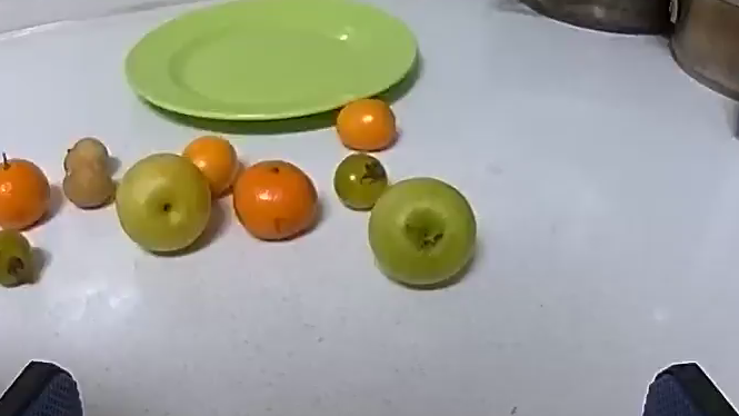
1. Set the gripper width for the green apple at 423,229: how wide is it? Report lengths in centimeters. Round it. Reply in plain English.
The breadth of the green apple at 423,229 is about 5 cm.
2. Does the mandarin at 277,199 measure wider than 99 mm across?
no
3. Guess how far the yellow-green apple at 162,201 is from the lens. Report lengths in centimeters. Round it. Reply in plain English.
The yellow-green apple at 162,201 is at a depth of 32 cm.
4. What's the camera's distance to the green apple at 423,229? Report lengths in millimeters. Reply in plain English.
From the lens, the green apple at 423,229 is about 303 mm away.
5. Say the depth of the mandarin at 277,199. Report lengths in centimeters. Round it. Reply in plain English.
The estimated depth of the mandarin at 277,199 from the camera is 34 cm.
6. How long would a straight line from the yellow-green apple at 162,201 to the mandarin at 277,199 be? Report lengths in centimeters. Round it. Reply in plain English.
From the yellow-green apple at 162,201 to the mandarin at 277,199 it is 6 cm.
